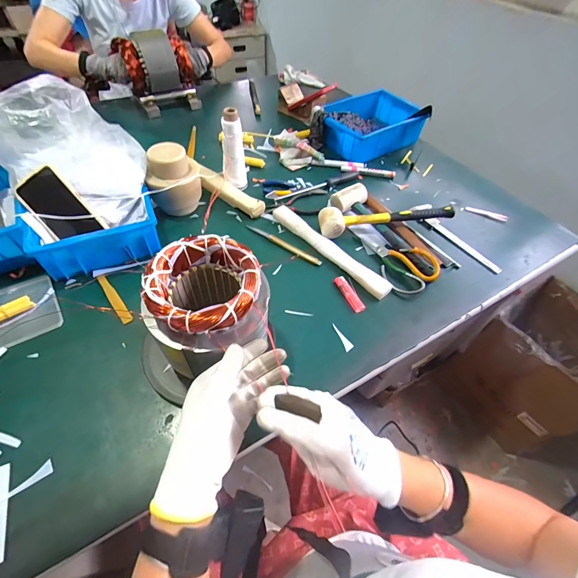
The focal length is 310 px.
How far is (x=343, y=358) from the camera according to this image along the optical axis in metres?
0.498

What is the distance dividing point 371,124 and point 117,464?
42.49 inches

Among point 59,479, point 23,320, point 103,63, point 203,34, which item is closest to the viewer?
point 59,479

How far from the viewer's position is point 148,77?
35.92 inches

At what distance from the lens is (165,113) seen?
103.9 cm

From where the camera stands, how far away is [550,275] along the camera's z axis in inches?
43.48

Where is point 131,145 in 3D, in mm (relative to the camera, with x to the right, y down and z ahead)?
(-308, -280, 597)

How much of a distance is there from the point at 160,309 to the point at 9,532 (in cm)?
30.1

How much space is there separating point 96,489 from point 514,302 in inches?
45.29

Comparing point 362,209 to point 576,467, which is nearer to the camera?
point 362,209

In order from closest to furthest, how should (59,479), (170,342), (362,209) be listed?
1. (170,342)
2. (59,479)
3. (362,209)

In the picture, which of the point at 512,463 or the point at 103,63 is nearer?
the point at 103,63

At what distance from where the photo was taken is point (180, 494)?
10.75 inches

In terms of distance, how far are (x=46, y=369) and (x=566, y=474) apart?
167.7 cm

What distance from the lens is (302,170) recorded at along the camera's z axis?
2.669 ft

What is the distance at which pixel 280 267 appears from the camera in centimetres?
59.4

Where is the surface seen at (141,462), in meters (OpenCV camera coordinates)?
(-0.190, 0.223, 0.393)

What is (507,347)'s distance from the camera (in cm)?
96.8

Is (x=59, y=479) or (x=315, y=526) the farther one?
(x=315, y=526)

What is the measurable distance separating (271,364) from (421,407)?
3.622 feet

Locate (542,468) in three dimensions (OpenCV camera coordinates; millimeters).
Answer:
(963, 681, 1160)

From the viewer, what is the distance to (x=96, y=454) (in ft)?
1.284

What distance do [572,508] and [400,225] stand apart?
1.366 metres
